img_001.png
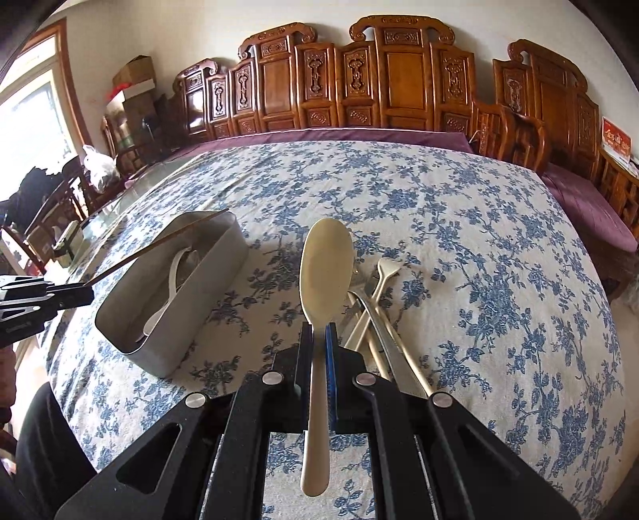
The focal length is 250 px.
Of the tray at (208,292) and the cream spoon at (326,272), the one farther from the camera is the tray.
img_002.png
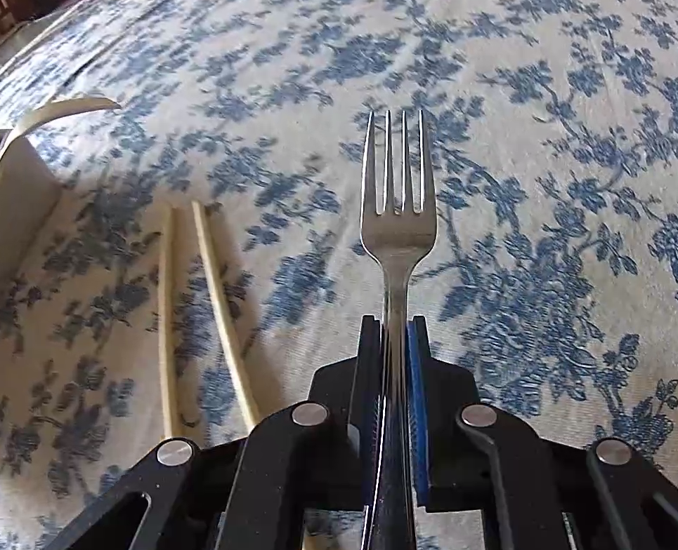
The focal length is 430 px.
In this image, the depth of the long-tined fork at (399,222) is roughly 5.7 in.
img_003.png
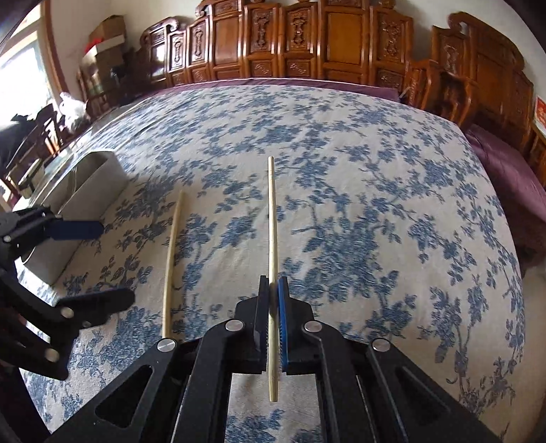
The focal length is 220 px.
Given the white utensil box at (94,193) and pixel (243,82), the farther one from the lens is pixel (243,82).
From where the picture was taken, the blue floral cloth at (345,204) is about 7.9 in away.
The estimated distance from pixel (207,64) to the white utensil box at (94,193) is 54.4 in.
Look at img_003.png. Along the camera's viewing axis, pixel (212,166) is 10.3 in out.
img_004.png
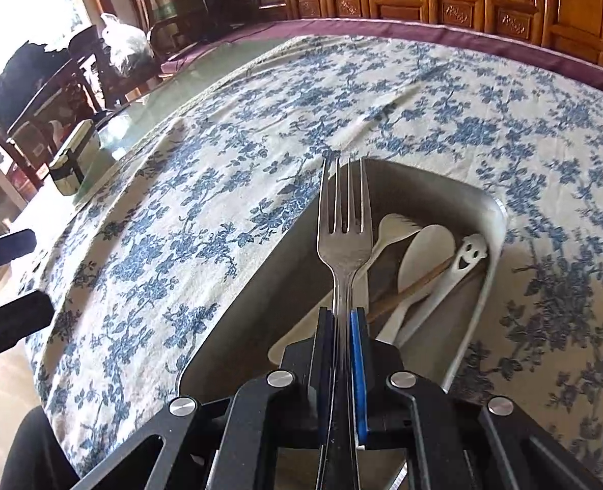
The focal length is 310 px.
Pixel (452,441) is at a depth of 2.0 in.
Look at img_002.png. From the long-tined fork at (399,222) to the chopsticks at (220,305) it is 3.4 in.
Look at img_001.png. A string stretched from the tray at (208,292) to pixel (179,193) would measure 16.7 in.
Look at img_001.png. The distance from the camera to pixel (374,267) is 10.4 in.
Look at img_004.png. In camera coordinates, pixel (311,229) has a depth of 8.4 in.
